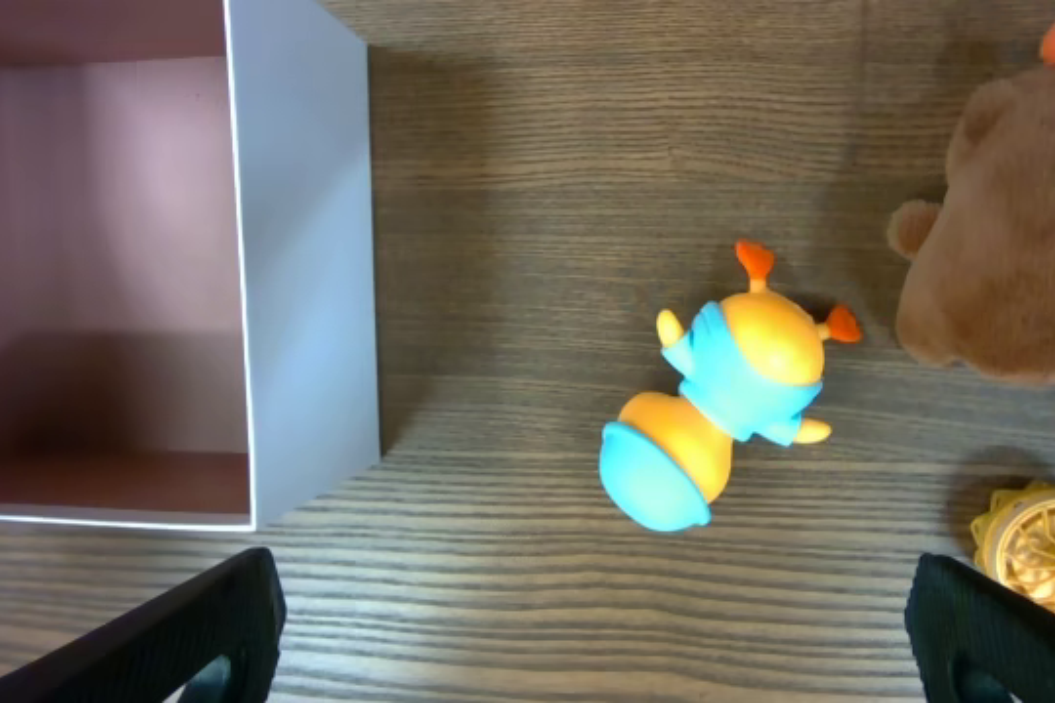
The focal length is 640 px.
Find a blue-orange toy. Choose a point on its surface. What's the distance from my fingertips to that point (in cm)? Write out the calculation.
Where the fingertips would meet: at (598, 582), depth: about 9.5 cm
Blue-orange toy: at (747, 358), depth: about 22.7 cm
Forward = object depth - fingertip depth = 22.7 - 9.5 = 13.2 cm
Right of the fingertips: about 5.3 cm
Down from the fingertips: about -3.2 cm
Distance = sqrt(forward^2 + right^2 + down^2) = sqrt(13.2^2 + 5.3^2 + (-3.2)^2) = 14.6 cm
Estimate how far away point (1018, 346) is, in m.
0.20
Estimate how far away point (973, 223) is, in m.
0.20
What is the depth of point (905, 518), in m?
0.27
